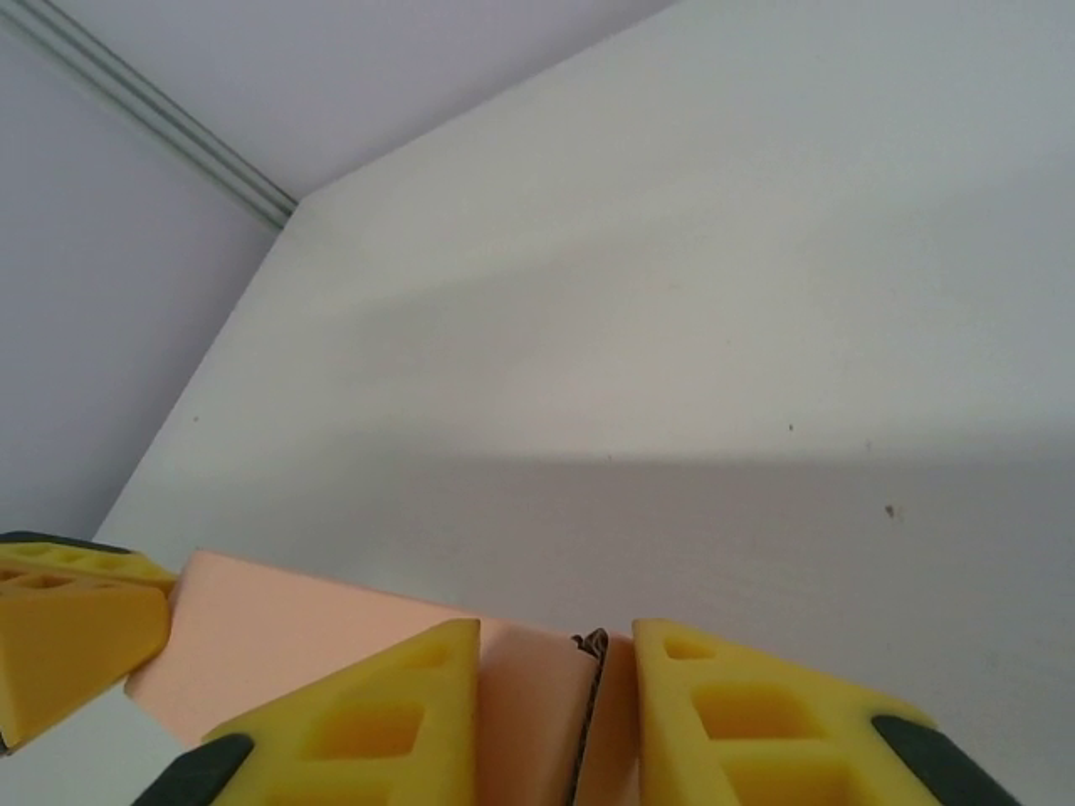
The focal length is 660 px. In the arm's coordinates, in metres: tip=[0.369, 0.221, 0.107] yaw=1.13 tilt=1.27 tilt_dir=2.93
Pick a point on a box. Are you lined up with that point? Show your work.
Box: pixel (271, 613)
Where the gripper would land if it went straight down: (547, 651)
Gap right in the image ≈ -0.072 m
Gap up in the image ≈ 0.024 m
Image right, in the arm's axes = (cos(yaw), sin(yaw)) = (cos(1.13), sin(1.13)) = (0.427, 0.904)
Image up, in the arm's axes = (-sin(yaw), cos(yaw)) = (-0.904, 0.427)
Move = gap right × image right + gap up × image up = -0.072 × (0.427, 0.904) + 0.024 × (-0.904, 0.427) = (-0.052, -0.055) m
Goal = tip + move = (0.369, 0.221) + (-0.052, -0.055) = (0.317, 0.166) m
Length of the move = √((-0.052)² + (-0.055)²) = 0.076 m
Lined up (within 0.02 m)? 0.076 ≥ 0.02, so no
